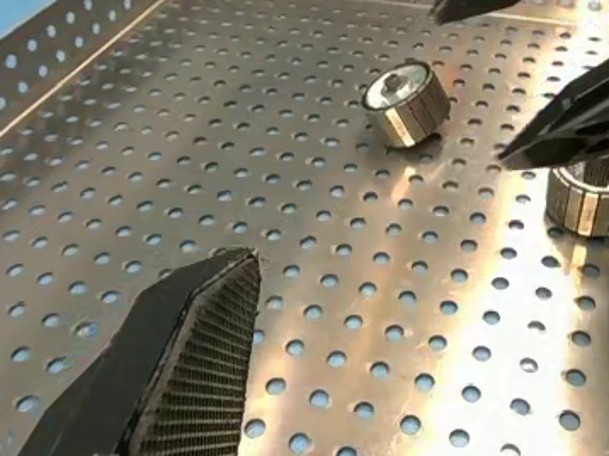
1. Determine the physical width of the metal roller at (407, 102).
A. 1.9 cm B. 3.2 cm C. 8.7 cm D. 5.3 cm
B
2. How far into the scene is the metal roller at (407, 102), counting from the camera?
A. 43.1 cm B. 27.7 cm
B
